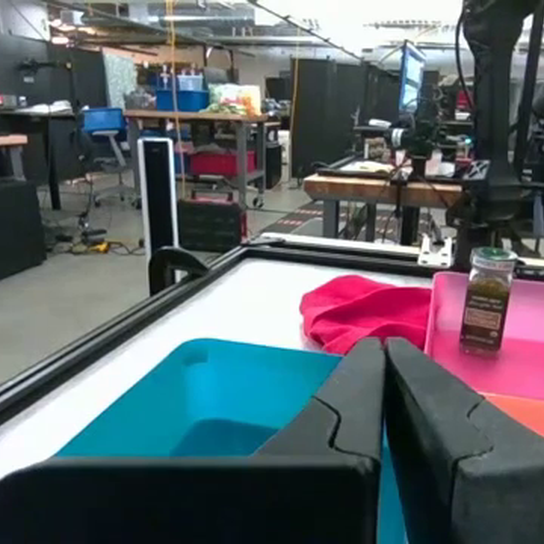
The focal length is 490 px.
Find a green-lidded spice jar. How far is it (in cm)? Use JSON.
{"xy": [494, 262], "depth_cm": 48.3}
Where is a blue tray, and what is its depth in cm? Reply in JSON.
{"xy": [225, 392], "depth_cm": 40.8}
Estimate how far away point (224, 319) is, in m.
0.584
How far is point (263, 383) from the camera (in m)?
0.402
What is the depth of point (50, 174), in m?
3.982
